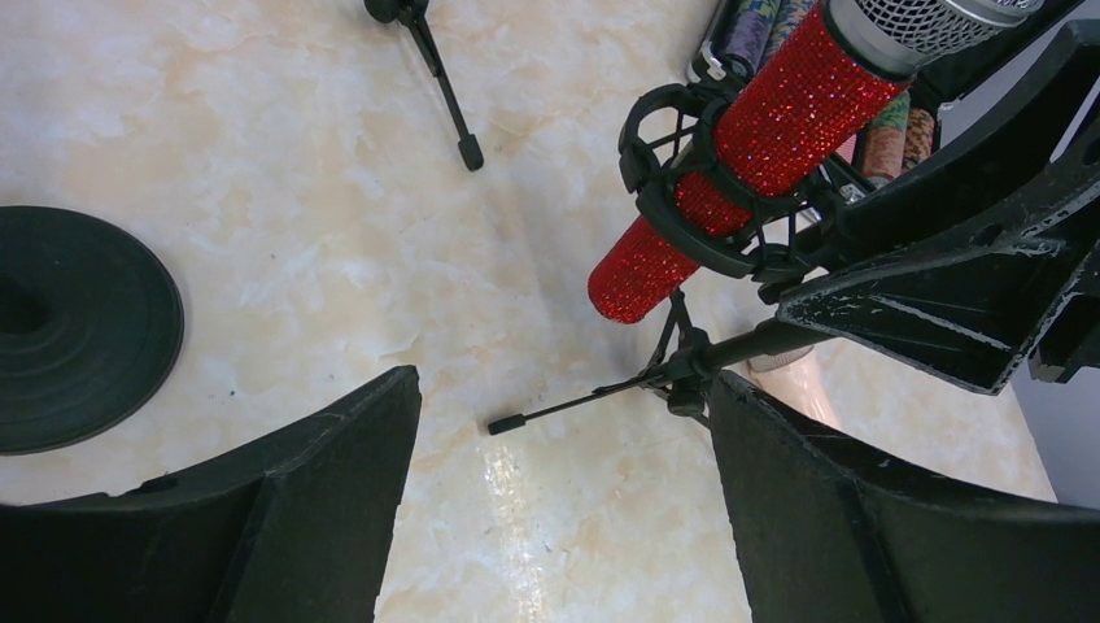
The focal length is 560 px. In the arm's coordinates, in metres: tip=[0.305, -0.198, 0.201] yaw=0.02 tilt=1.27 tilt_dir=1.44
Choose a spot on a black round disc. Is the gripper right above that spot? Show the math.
Black round disc: pixel (77, 325)
Going straight down, the gripper lands at: (406, 457)
Offset right in the image ≈ -0.152 m
Offset up in the image ≈ 0.045 m
Image right, in the arm's axes = (cos(yaw), sin(yaw)) = (cos(0.02), sin(0.02)) = (1.000, 0.020)
Image up, in the arm's axes = (-sin(yaw), cos(yaw)) = (-0.020, 1.000)
Move = offset right × image right + offset up × image up = -0.152 × (1.000, 0.020) + 0.045 × (-0.020, 1.000) = (-0.153, 0.042) m
Target = tip + move = (0.305, -0.198) + (-0.153, 0.042) = (0.152, -0.156) m
Distance to move = √((-0.153)² + 0.042²) = 0.159 m
Lined up (within 0.02 m)? 0.159 ≥ 0.02, so no
